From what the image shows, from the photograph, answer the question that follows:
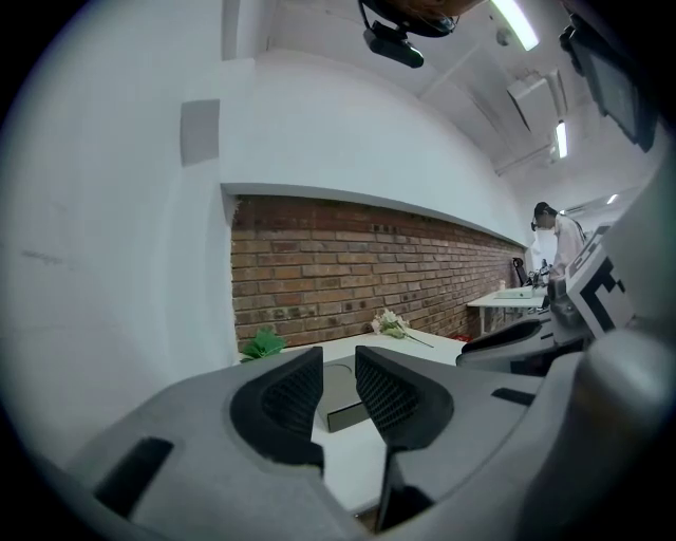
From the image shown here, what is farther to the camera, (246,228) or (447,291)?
(447,291)

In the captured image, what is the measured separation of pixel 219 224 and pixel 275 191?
0.877 ft

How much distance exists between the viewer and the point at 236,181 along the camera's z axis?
50.1 centimetres

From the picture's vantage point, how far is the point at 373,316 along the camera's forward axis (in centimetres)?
80.5

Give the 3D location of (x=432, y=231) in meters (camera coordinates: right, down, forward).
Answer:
(0.706, -0.289, 1.084)

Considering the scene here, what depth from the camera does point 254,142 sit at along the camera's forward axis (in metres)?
0.526

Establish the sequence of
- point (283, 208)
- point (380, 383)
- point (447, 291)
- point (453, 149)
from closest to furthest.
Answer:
point (380, 383)
point (283, 208)
point (447, 291)
point (453, 149)

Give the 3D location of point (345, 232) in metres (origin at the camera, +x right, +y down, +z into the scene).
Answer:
(0.037, -0.194, 0.813)

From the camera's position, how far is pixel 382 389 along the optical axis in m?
0.075

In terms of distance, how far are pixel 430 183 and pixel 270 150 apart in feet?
3.234

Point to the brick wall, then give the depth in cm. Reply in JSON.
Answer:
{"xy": [348, 264], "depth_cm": 79.3}

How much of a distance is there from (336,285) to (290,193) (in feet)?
1.550

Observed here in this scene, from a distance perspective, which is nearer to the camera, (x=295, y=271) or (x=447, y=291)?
(x=295, y=271)

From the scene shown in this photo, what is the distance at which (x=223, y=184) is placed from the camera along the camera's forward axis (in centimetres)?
49.0

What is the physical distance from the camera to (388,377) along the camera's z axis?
72mm

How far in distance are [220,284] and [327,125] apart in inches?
36.05

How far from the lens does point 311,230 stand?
74.8 centimetres

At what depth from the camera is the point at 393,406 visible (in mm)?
65
